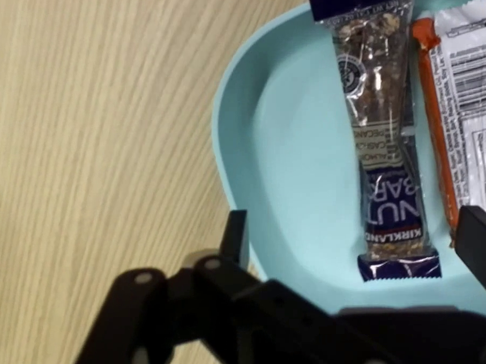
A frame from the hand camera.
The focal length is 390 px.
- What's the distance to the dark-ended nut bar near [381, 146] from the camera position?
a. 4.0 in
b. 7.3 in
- b
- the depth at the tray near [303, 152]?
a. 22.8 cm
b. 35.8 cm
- a
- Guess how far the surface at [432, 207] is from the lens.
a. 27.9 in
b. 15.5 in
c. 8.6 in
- c
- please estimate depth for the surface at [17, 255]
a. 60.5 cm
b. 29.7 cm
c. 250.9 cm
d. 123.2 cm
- b
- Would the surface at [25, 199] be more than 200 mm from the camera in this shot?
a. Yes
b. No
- a
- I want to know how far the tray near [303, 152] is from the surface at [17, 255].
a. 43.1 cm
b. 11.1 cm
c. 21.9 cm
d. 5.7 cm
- c
